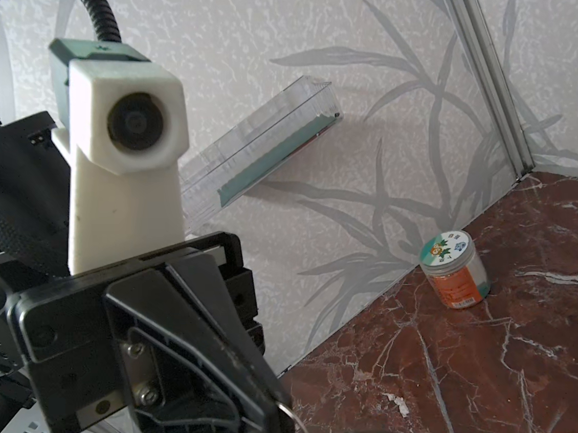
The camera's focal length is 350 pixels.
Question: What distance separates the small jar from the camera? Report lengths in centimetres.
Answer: 51 centimetres

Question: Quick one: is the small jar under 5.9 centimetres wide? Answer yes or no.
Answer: no

